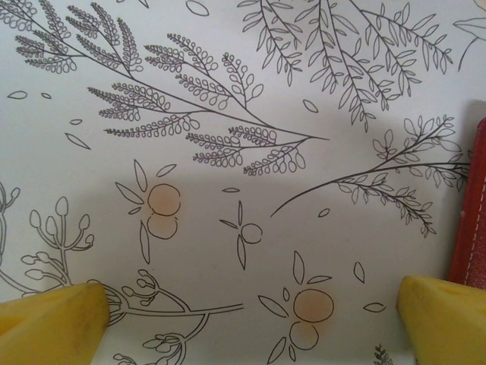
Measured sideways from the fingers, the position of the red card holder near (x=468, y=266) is 66 mm to the right.
